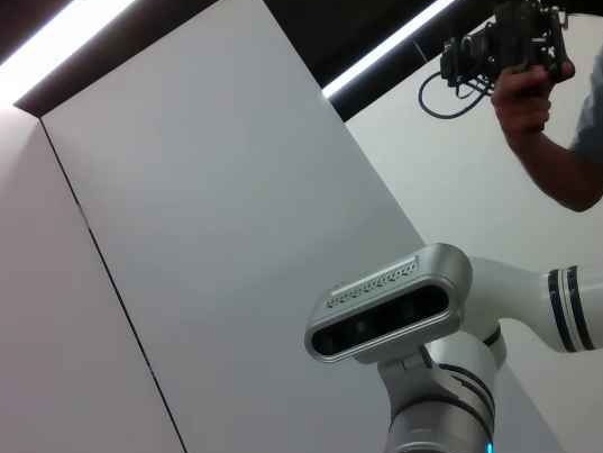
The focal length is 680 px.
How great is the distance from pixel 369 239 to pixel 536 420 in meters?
0.28

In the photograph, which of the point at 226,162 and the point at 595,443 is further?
the point at 595,443

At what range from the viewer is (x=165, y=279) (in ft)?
3.11

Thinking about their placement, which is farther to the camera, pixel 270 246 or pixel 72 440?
pixel 270 246

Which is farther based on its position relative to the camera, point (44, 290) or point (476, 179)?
point (476, 179)

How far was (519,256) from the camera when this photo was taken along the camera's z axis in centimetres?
217.8

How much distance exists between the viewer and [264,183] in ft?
3.06

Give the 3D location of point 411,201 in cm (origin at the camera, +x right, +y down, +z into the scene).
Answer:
(37.5, -8.4, 233.6)

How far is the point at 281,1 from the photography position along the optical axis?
3208 mm

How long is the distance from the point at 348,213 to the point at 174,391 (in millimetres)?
330

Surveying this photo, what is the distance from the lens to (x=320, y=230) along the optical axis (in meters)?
0.90

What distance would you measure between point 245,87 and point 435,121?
4.987ft

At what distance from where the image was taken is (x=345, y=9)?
3.35 meters

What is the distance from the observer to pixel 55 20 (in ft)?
8.44

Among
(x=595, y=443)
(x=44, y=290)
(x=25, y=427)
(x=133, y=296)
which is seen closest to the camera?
(x=25, y=427)

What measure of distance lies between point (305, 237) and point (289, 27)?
2609mm

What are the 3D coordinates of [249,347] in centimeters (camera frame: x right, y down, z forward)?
(-6.7, 15.8, 88.8)

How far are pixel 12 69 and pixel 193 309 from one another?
2063 mm

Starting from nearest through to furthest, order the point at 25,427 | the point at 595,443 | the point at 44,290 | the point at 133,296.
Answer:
1. the point at 25,427
2. the point at 44,290
3. the point at 133,296
4. the point at 595,443

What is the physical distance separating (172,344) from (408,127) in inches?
65.72

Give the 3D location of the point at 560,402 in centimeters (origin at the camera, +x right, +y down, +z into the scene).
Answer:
(76.9, 52.4, 204.3)

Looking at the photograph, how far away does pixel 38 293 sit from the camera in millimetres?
812

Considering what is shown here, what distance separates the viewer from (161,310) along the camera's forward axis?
3.079 ft
